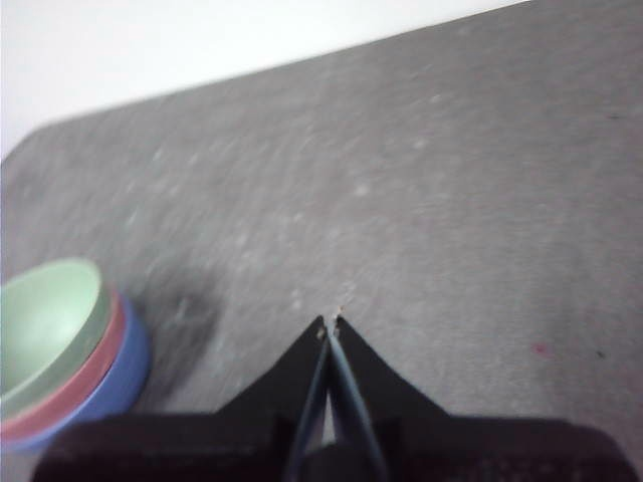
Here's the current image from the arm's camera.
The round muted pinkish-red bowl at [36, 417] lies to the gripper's left.
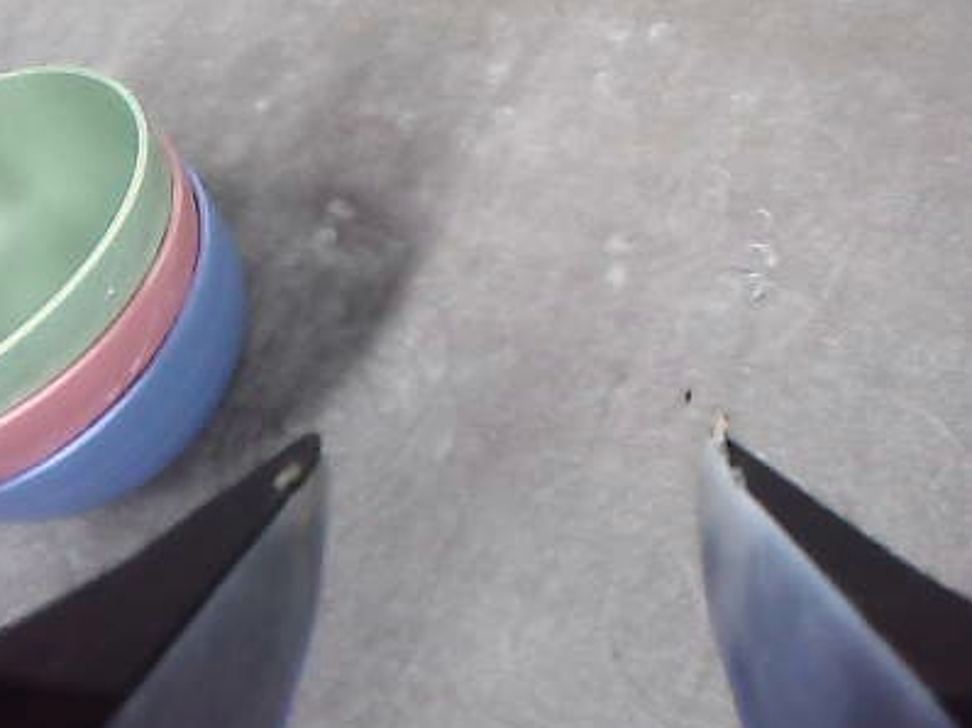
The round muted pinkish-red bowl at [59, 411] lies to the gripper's left.
